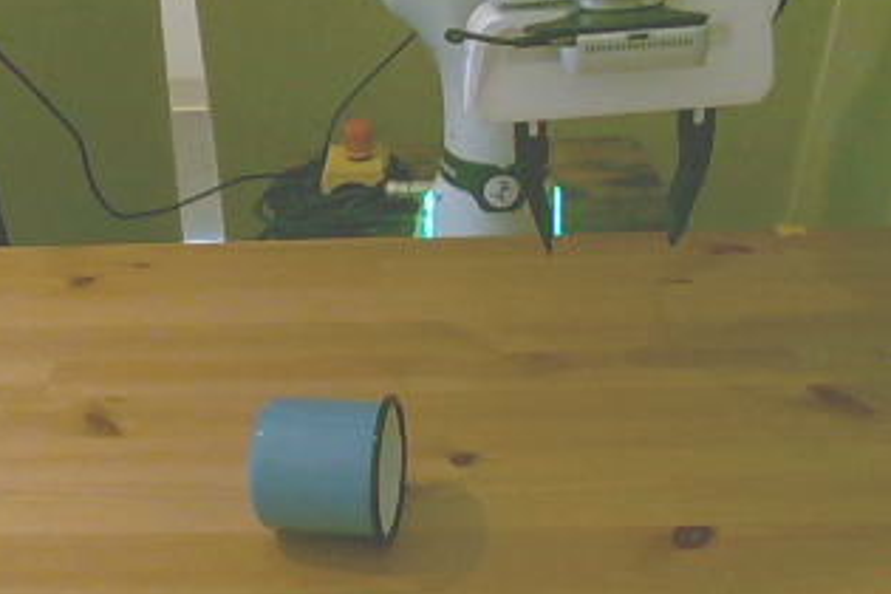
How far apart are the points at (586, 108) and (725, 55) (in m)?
0.090
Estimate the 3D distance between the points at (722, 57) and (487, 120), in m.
0.151
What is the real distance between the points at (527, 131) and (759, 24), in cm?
15.5
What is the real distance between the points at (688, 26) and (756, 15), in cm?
4.1
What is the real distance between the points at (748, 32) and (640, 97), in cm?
7.4
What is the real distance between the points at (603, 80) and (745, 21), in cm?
9.1
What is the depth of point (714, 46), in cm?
70.0
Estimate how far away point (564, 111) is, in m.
0.722
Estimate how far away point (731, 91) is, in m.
0.712
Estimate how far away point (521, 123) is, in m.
0.734
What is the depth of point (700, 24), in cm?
69.6
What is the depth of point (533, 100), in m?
0.719
